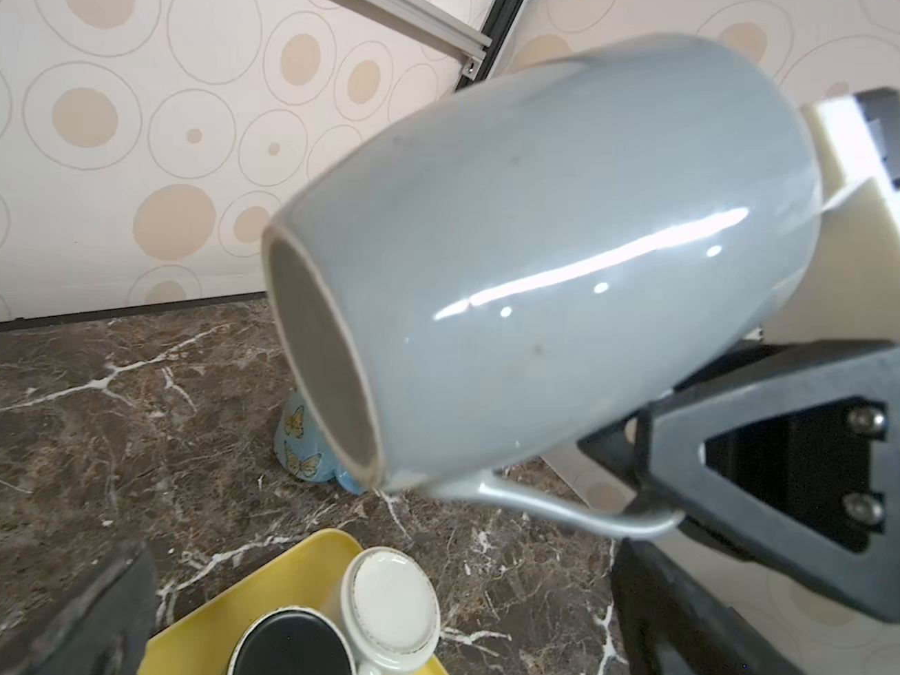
What distance is the yellow tray located at x=187, y=653 from the robot's fingertips, in mm?

341 millimetres

Is the blue butterfly mug located at x=306, y=458 on the gripper's right or left side?

Left

What's the offset between my fingertips and the grey speckled mug located at x=545, y=246, per axis of my own frame, in mm?

26 millimetres right, then 63 millimetres up, then 7 millimetres forward

Estimate depth: the blue butterfly mug located at x=306, y=458. I need it in mm.

475 millimetres

